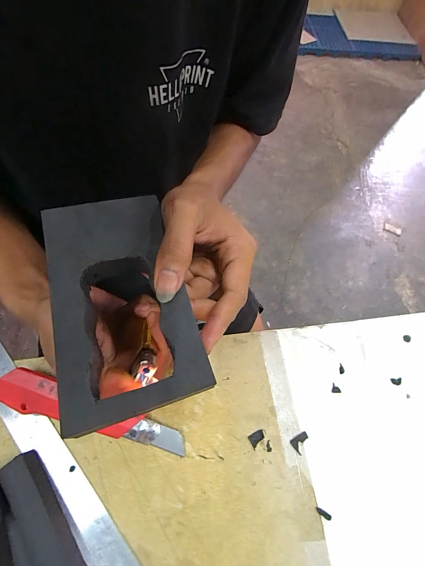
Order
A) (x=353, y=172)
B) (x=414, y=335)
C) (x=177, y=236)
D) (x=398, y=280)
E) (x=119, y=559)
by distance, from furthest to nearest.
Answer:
(x=353, y=172) > (x=398, y=280) > (x=414, y=335) > (x=119, y=559) > (x=177, y=236)

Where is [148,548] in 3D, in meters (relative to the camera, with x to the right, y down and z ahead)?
(-0.050, 0.210, 0.204)

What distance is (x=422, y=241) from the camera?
1.188 meters

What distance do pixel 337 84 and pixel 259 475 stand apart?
2344mm

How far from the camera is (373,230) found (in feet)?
3.970

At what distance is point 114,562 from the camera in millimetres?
200

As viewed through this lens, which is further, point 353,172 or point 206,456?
point 353,172

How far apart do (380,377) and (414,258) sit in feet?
3.965

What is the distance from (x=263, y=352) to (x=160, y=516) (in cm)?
16.4

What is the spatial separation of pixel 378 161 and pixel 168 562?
74.85 inches

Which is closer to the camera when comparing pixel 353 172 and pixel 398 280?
pixel 398 280

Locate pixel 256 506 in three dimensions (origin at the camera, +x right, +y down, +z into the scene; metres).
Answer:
(0.038, 0.190, 0.220)

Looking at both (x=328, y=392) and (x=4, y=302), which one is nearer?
(x=4, y=302)

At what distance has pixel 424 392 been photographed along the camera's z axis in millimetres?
262

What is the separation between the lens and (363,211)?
4.152 ft

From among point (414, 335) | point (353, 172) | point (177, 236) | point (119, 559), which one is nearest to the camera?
point (177, 236)

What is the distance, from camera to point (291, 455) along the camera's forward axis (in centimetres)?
23.5

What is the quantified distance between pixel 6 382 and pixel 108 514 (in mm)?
140

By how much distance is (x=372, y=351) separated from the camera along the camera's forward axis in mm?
276

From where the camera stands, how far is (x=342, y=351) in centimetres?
27.6

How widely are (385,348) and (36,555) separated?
35.6cm

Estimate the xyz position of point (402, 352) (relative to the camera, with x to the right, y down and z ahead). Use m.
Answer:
(0.206, 0.075, 0.281)

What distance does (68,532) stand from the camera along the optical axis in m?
0.204
